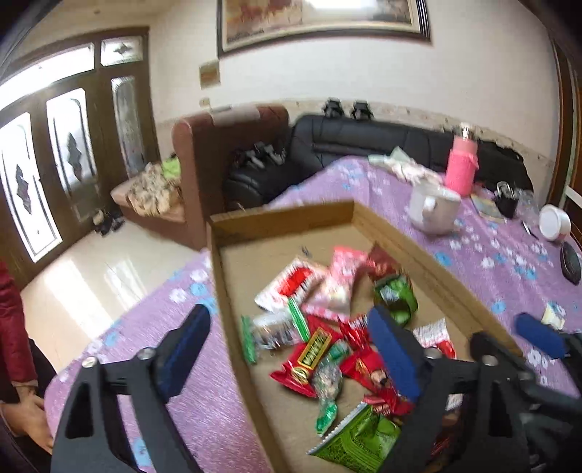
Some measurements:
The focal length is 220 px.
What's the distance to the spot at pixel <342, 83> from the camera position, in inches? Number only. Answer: 52.9
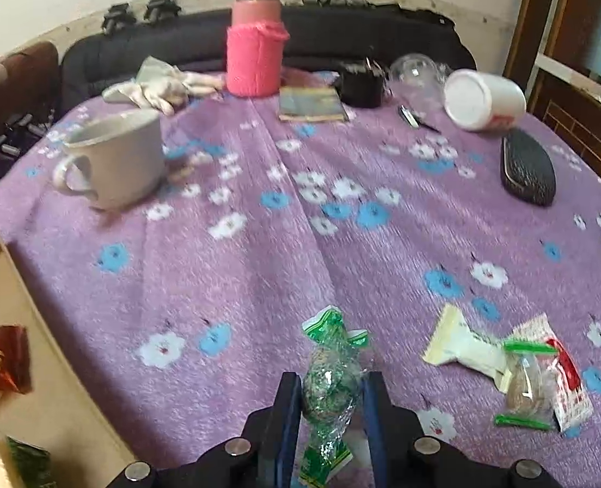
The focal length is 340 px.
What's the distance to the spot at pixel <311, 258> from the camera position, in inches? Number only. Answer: 8.2
